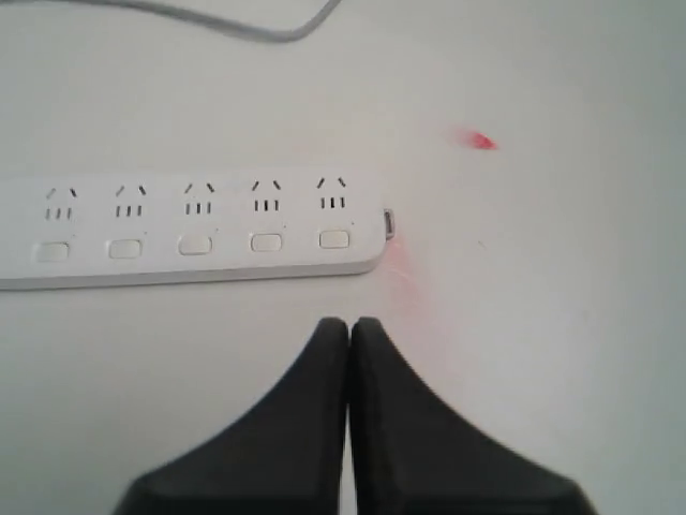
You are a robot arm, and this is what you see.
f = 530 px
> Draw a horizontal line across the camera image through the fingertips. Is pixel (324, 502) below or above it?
In the camera image, pixel (324, 502) is below the fingertips.
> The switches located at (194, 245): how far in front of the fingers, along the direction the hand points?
Still 20.2 cm.
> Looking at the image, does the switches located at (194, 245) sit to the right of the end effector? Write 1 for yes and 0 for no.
0
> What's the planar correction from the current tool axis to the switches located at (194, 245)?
Go 8.9 cm left and 4.5 cm down.
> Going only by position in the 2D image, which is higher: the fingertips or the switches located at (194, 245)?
In the 2D image, the switches located at (194, 245) appears higher than the fingertips.
